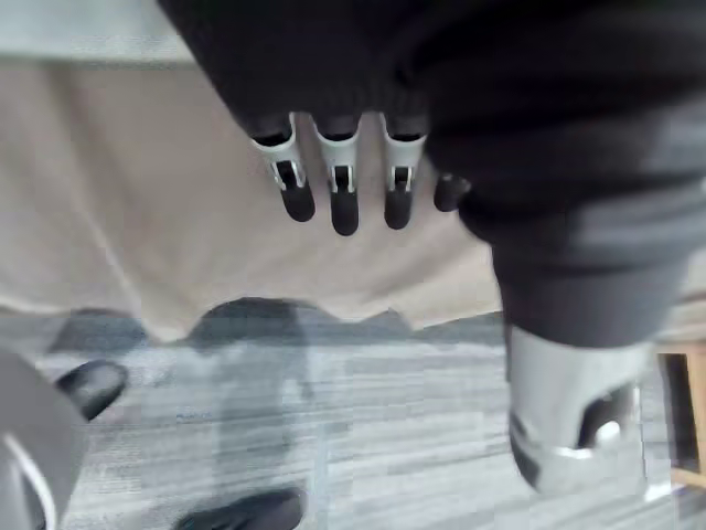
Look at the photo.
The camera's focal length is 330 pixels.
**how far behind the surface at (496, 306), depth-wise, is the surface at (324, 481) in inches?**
12.5 inches more distance.

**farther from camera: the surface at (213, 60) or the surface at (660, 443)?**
The surface at (660, 443), it's more distant.

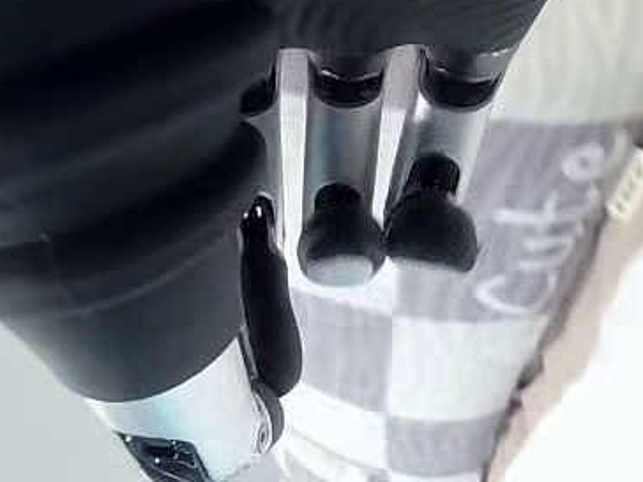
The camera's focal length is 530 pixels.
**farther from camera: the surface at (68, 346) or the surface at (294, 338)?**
The surface at (294, 338), it's more distant.

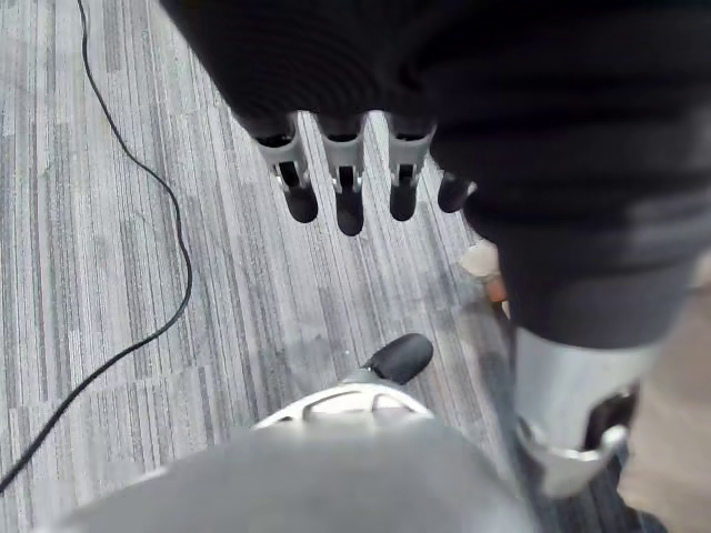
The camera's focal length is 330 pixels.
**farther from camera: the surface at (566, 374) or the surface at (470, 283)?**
The surface at (470, 283), it's more distant.

